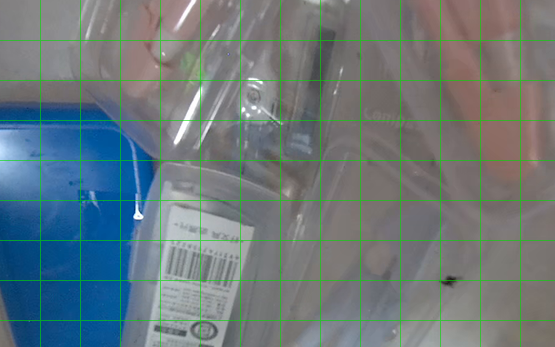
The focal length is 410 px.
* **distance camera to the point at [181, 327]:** 12.8 cm
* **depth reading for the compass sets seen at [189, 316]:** 12.7 cm
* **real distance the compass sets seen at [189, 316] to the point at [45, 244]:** 4.9 cm
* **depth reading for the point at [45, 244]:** 13.5 cm
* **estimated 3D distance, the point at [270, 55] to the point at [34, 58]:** 6.5 cm
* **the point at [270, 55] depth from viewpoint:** 12.2 cm
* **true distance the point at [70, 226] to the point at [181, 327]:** 4.4 cm
